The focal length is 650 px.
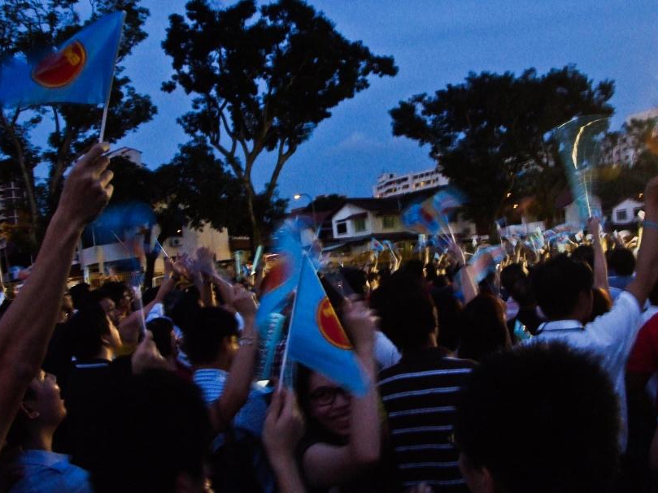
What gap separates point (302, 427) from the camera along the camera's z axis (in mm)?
1862

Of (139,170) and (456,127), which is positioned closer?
(139,170)

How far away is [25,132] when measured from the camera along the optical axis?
57.8ft

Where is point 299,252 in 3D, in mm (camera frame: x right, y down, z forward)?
(-102, 20, 2274)

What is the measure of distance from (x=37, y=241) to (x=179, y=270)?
12.8 metres

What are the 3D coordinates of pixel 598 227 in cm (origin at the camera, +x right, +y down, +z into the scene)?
(171, -12, 410)

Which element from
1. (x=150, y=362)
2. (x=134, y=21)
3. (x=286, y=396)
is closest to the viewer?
(x=286, y=396)

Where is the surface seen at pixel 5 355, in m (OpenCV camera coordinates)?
(-0.80, 0.27, 1.62)

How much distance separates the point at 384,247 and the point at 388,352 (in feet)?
48.8

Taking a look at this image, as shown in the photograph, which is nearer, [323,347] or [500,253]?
[323,347]

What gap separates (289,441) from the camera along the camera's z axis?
1.82m

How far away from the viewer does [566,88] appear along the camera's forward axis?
3030 cm

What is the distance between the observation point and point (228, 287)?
13.9ft

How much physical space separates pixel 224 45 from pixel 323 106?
3977 millimetres

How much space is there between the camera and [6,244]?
45.7 meters

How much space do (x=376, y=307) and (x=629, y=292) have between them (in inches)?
47.6

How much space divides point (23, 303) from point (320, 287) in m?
0.87

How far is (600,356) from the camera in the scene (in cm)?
174

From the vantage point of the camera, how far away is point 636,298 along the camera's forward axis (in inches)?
119

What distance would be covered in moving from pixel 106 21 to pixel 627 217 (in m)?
51.7

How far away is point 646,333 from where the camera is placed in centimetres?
322

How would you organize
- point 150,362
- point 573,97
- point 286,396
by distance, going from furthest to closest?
point 573,97 → point 150,362 → point 286,396
